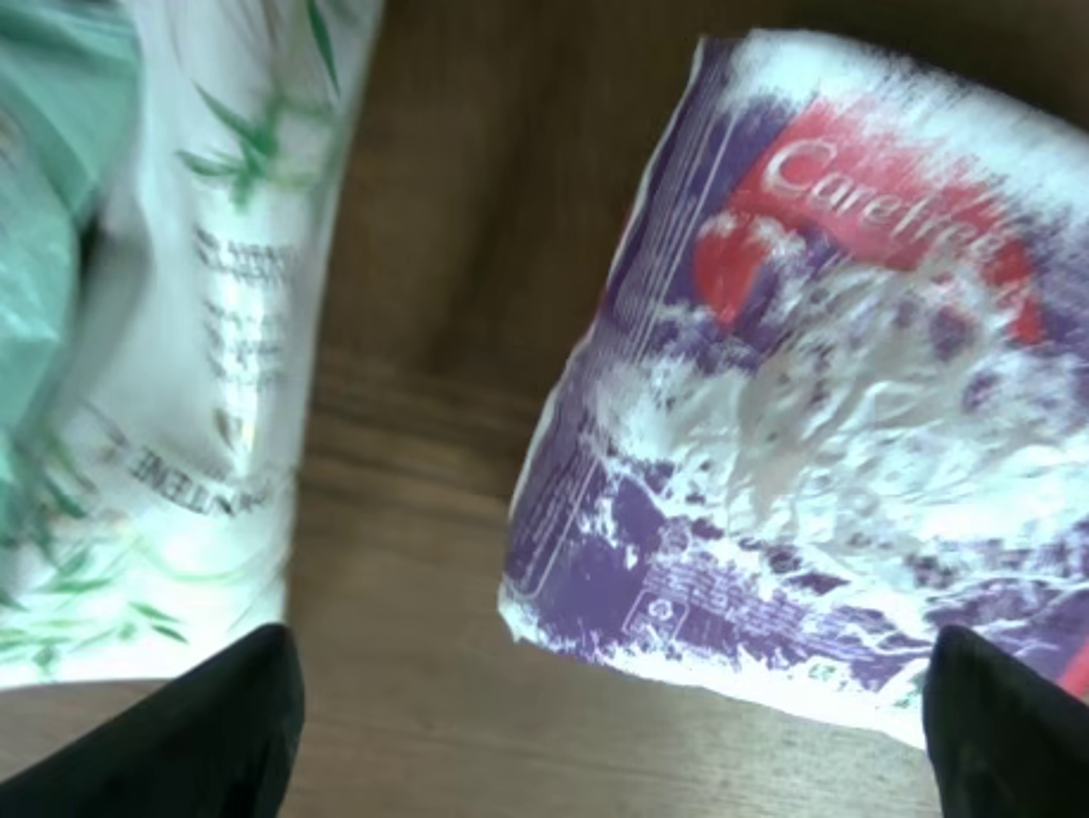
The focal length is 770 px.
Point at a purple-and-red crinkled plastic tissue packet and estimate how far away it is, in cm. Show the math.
Location: (918, 391)
Edges: (796, 712), (1050, 117)
Size in pixels = √((1050 − 796)² + (712 − 117)²) = 647 px
Real size ≈ 11.5 cm
Depth = focal length × real size / size in pixels = 770 × 11.5 / 647 = 13.7 cm
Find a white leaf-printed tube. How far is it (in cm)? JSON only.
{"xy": [208, 319], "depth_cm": 13.6}
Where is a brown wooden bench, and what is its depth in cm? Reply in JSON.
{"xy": [407, 724], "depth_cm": 21.1}
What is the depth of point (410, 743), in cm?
21.2
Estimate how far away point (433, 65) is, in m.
0.166
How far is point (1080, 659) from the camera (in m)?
0.149
